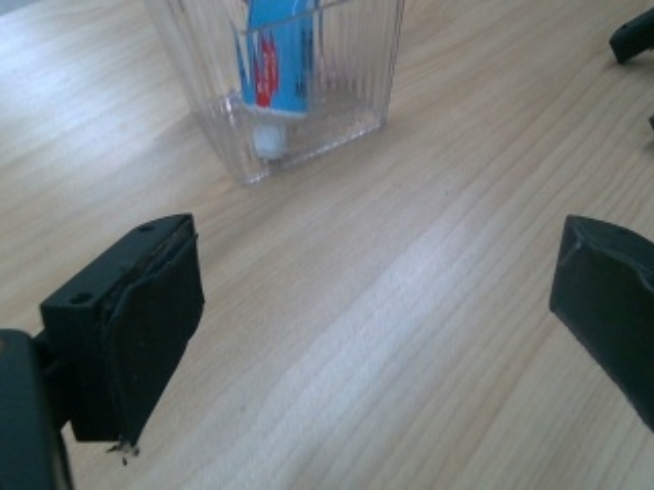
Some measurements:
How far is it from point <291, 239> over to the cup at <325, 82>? 8.0 centimetres
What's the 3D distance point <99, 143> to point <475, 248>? 22.4 centimetres
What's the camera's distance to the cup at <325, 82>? 22.0 centimetres
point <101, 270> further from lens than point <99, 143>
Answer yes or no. No
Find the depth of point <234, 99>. 20.4 centimetres
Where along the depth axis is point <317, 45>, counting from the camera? 20.1 centimetres
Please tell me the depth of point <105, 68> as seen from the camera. 31.2 centimetres
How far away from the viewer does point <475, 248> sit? 21.5 centimetres
